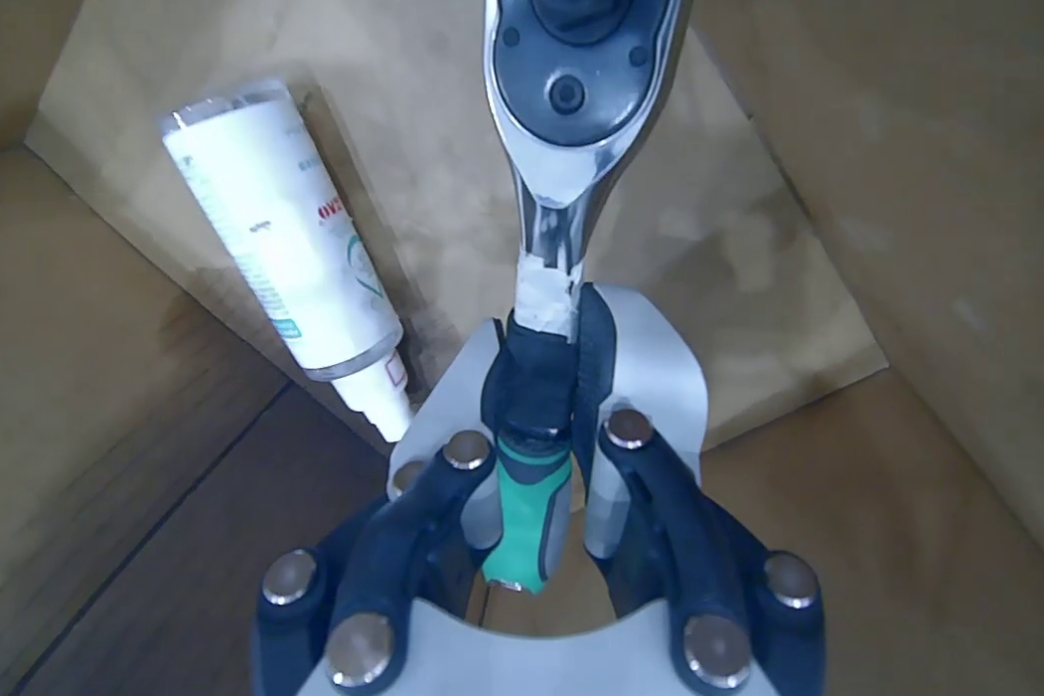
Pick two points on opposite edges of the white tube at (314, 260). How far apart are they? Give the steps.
Actual size ~ 3.9 cm
Edges: (251, 292), (361, 238)
Size in pixels = sqrt((361 - 251)**2 + (292 - 238)**2) = 123 px
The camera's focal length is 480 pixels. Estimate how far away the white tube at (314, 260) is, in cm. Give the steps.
Distance from the camera = focal length * actual size / size in pixels = 480 * 3.9 / 123 = 15.2 cm
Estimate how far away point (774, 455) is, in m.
0.194
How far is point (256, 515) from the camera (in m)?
0.181
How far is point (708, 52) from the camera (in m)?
0.140
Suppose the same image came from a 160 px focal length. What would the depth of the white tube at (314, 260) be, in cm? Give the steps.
Distance from the camera = focal length * actual size / size in pixels = 160 * 3.9 / 123 = 5.1 cm
